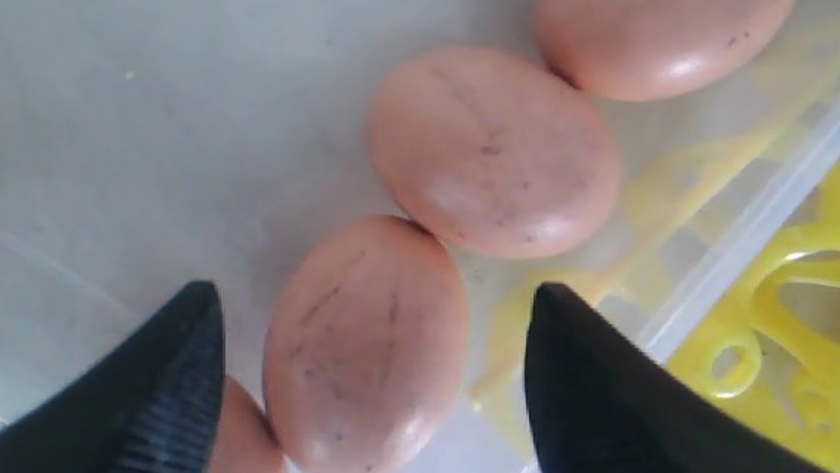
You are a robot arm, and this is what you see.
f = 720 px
**Question:** in gripper frame, up/down to the brown egg at column 367, row 333?
**Answer:** It's 12 mm down.

**Question:** how far left-right is the brown egg at column 367, row 333 relative to the hand
**Answer:** Just about 2 mm left.

**Question:** Compute the distance along the gripper's forward axis from the finger tips to the brown egg at column 367, row 333.
**Answer:** About 17 mm.

